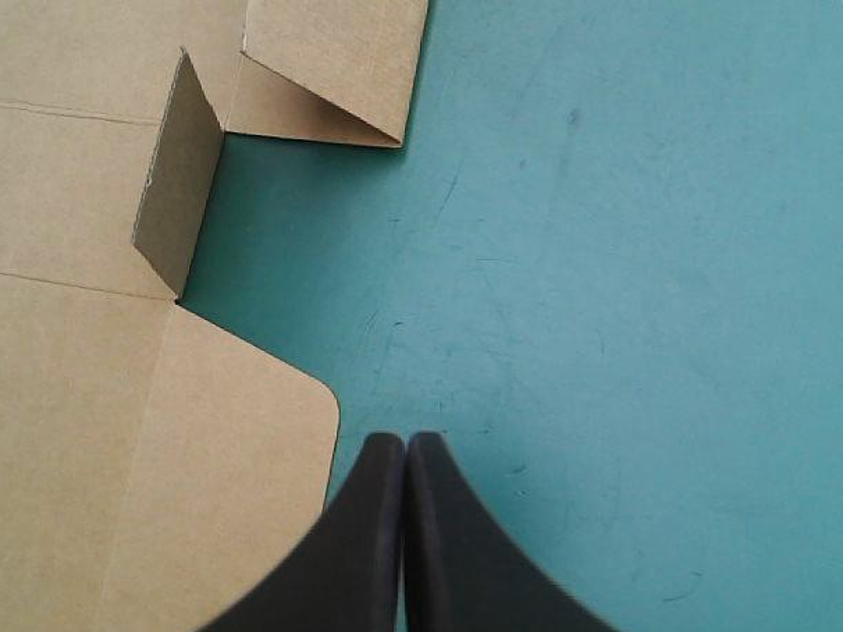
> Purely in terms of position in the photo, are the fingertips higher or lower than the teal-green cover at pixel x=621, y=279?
lower
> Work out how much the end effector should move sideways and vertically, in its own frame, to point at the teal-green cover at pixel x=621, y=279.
right: 11.1 centimetres, down: 3.9 centimetres
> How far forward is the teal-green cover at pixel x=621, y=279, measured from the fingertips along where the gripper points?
about 22.5 centimetres
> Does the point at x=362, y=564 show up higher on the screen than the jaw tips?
no
